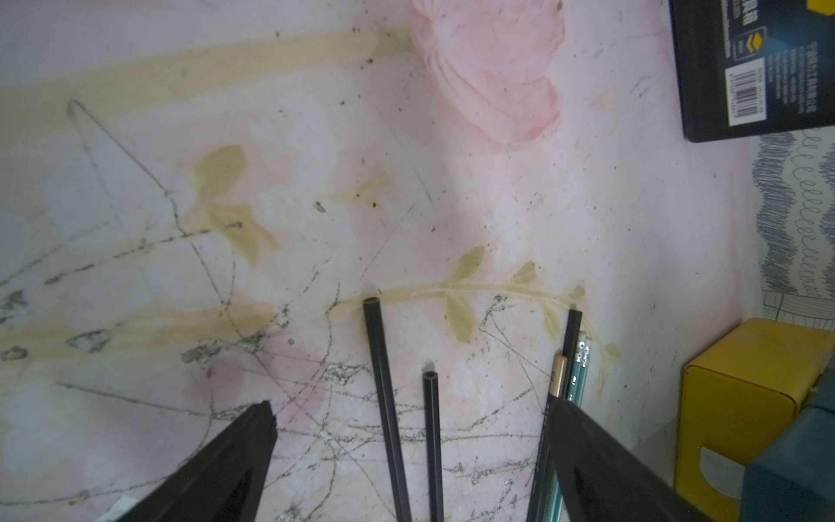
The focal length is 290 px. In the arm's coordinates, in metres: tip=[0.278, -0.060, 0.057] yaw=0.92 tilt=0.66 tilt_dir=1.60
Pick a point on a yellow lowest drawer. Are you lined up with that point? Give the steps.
Yellow lowest drawer: pixel (749, 381)
Going straight down, the gripper lands at: (364, 369)
Error right in the picture ≈ 0.350 m
Error up in the picture ≈ -0.073 m
Picture right, in the arm's axes = (cos(yaw), sin(yaw)) = (cos(0.92), sin(0.92)) = (0.606, 0.796)
Picture up, in the arm's axes = (-sin(yaw), cos(yaw)) = (-0.796, 0.606)
Move = error right · picture right + error up · picture up = 0.350 · (0.606, 0.796) + (-0.073) · (-0.796, 0.606) = (0.270, 0.234) m
Goal = tip + move = (0.278, -0.060) + (0.270, 0.234) = (0.548, 0.174) m
Distance to move = √(0.270² + 0.234²) = 0.357 m
Lined up (within 0.02 m)? 0.357 ≥ 0.02, so no
